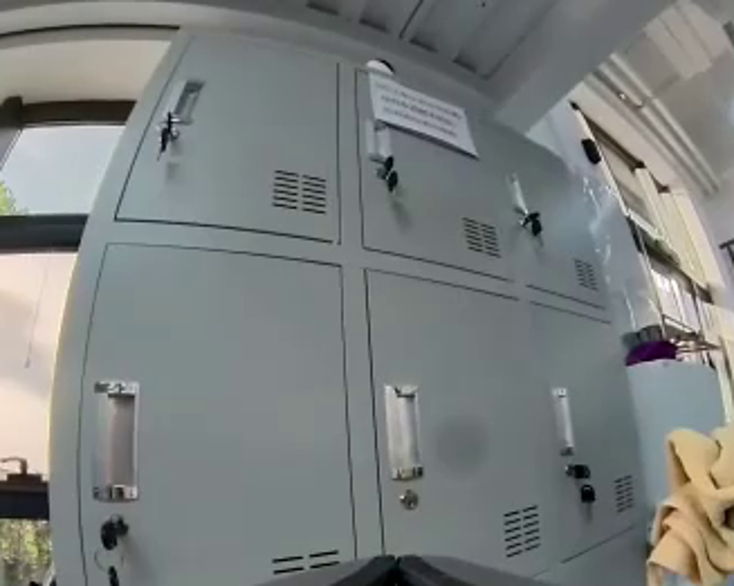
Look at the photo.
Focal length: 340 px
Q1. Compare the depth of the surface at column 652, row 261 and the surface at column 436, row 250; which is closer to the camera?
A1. the surface at column 436, row 250

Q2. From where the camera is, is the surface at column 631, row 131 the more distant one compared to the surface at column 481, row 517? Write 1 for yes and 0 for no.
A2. 1

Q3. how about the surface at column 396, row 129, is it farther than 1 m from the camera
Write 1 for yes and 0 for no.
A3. 0

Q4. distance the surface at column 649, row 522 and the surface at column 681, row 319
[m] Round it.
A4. 3.23 m

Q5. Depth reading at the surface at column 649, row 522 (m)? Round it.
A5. 0.42 m

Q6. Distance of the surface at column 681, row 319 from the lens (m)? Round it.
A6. 2.54 m

